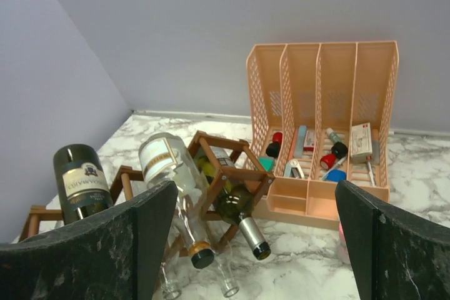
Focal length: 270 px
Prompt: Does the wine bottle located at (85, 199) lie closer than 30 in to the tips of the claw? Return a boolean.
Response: True

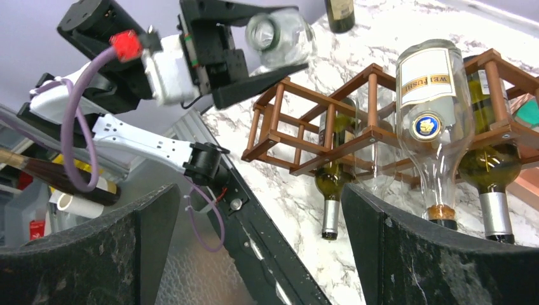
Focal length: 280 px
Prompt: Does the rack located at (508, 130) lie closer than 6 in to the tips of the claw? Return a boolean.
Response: False

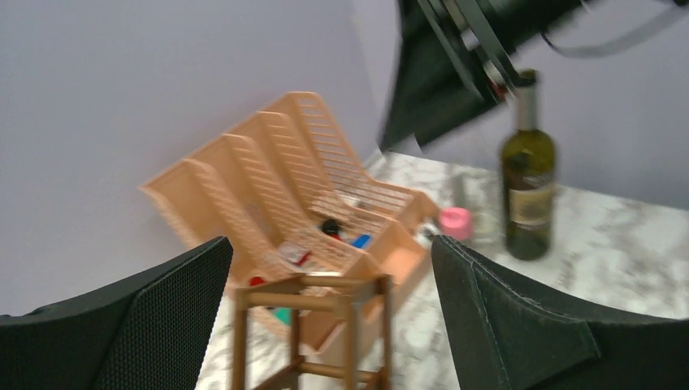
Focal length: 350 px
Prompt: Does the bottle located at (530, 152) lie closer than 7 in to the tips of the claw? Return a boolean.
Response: False

